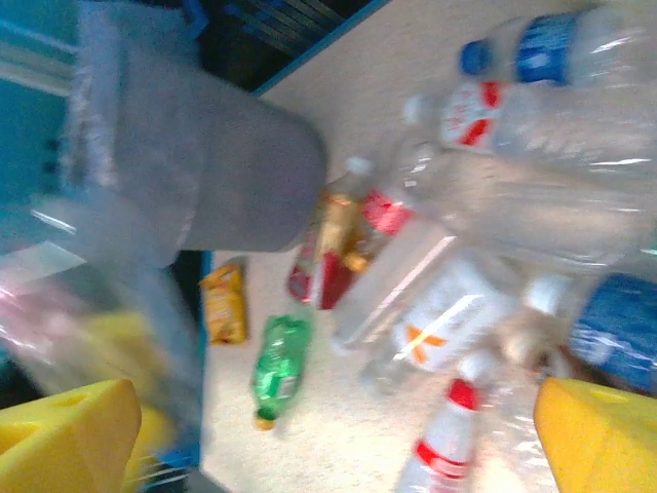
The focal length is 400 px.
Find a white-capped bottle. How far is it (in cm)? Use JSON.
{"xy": [441, 459], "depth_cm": 33.9}
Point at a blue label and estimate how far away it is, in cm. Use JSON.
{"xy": [614, 333], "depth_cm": 23.8}
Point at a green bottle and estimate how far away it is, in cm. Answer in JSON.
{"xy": [285, 338], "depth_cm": 53.2}
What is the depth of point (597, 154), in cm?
26.3
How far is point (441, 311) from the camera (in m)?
0.324
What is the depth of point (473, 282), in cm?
30.7
